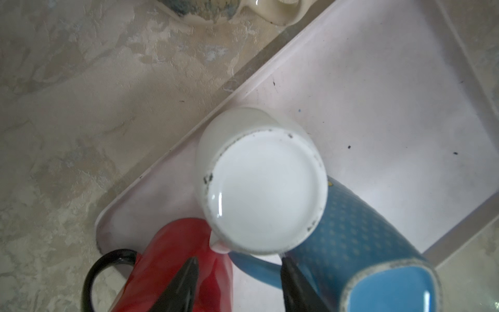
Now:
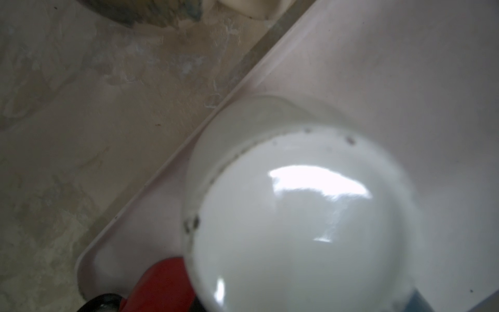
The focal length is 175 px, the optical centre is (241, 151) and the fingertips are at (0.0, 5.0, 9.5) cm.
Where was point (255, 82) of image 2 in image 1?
[266, 74]
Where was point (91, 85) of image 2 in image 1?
[124, 60]
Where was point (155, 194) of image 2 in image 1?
[175, 159]
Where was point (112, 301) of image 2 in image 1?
[128, 256]
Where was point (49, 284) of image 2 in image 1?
[60, 244]
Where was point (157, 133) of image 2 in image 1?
[181, 108]
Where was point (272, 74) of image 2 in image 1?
[279, 68]
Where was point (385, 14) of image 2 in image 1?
[362, 34]
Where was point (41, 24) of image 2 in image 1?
[84, 2]
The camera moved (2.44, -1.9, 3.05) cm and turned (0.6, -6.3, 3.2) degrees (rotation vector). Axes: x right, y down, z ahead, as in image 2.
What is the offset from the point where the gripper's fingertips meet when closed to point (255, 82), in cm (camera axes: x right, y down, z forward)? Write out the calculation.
Match in image 1: (266, 74)
Lens distortion: small
Without the rotation = (266, 74) rotated by (-0.6, 6.3, -3.2) degrees = (281, 73)
Shift in x = 281 − 255 = 26 px
Pixels from centre = 281 − 241 = 40 px
Depth = (focal length × move right − pixels from centre × move ahead) ÷ shift = (175 × 2.44 − 40 × 3.05) ÷ 26 = (427 − 122) ÷ 26 = 305 ÷ 26 = 11.7 cm
Right of the camera ≈ 0.9 cm
Down from the camera ≈ -4.3 cm
Offset = (right, down, depth) − fingertips = (0.9, -4.3, 11.7) − (0.0, 5.0, 9.5) = (0.9, -9.3, 2.2) cm
Between the fingers? no
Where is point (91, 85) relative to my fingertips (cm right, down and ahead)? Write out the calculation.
Match in image 1: (124, 60)
Lens distortion: small
Without the rotation = (124, 60) rotated by (-0.6, 6.3, -3.2) degrees = (146, 74)
Shift in x = 146 − 91 = 55 px
Pixels from centre = 146 − 241 = -95 px
Depth = (focal length × move right − pixels from centre × move ahead) ÷ shift = (175 × 2.44 − (-95) × 3.05) ÷ 55 = (427 − (-289.75)) ÷ 55 = 716.75 ÷ 55 = 13.0 cm
Right of the camera ≈ -11.2 cm
Down from the camera ≈ -4.6 cm
Offset = (right, down, depth) − fingertips = (-11.2, -4.6, 13.0) − (0.0, 5.0, 9.5) = (-11.2, -9.6, 3.5) cm
Between the fingers? no
